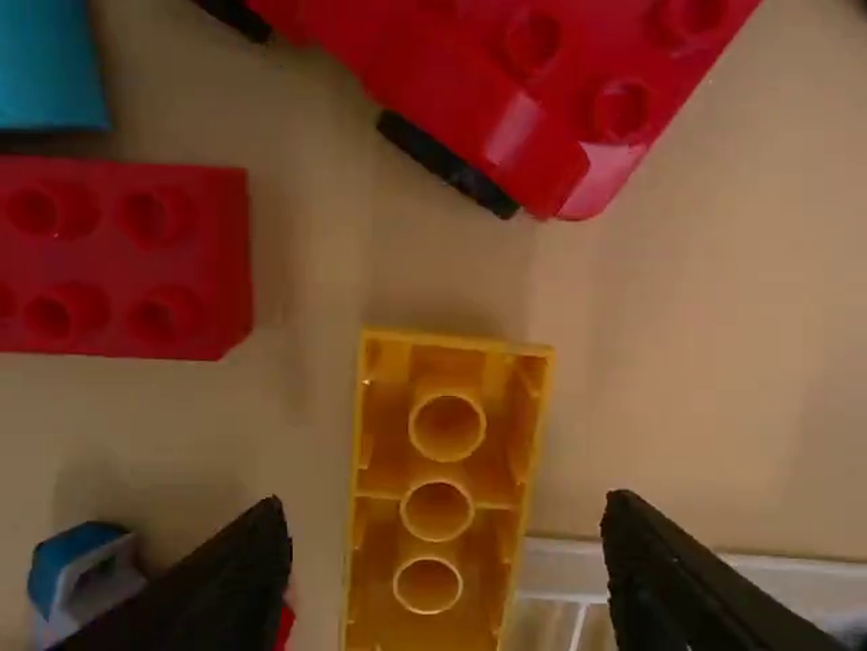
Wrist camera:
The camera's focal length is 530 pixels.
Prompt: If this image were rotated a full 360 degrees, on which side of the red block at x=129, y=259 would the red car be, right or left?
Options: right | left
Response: right

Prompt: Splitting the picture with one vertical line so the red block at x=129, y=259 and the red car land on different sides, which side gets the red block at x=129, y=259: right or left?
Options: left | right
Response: left

